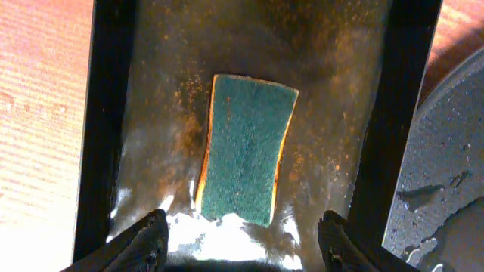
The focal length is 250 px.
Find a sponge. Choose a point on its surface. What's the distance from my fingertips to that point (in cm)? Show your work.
Where the fingertips would meet: at (241, 223), depth ≈ 9.5 cm
Sponge: at (246, 147), depth ≈ 14.9 cm
Forward = object depth - fingertip depth = 14.9 - 9.5 = 5.4 cm
Right of the fingertips ≈ 0.3 cm
Down from the fingertips ≈ -2.7 cm
Distance = √(forward² + right² + down²) = √(5.4² + 0.3² + (-2.7)²) = 6.0 cm
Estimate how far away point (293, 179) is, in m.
0.183
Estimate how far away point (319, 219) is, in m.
0.188
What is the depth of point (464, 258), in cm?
20.7
